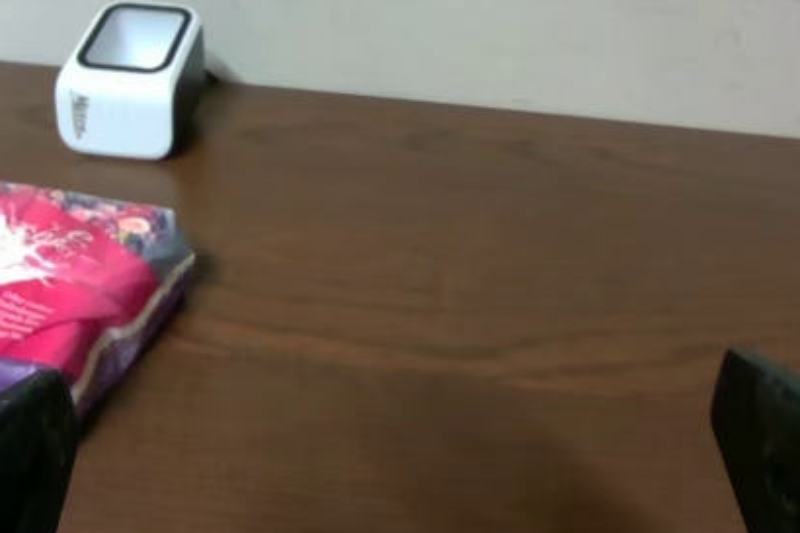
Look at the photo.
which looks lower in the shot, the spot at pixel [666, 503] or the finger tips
The spot at pixel [666, 503] is lower in the shot.
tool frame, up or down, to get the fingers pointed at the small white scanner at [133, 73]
It's down.
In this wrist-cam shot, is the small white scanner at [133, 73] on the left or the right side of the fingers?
Confirmed: left.
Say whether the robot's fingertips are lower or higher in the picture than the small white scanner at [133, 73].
The robot's fingertips are lower in the picture.
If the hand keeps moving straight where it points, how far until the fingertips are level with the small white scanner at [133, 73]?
382 mm.
